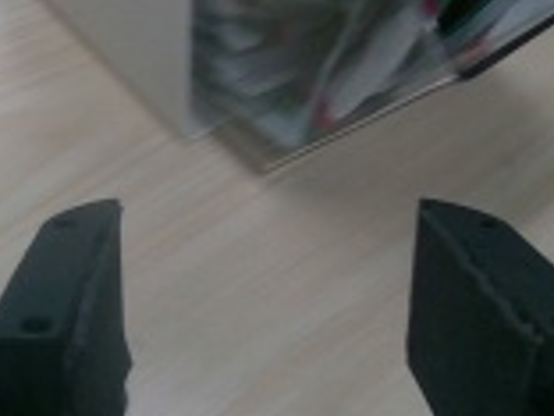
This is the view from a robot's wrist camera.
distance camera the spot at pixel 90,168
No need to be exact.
228 millimetres
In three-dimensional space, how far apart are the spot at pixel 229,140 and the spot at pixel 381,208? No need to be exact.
53 millimetres
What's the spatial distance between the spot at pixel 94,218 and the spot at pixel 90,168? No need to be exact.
137 millimetres
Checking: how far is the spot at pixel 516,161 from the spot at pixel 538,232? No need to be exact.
30 millimetres
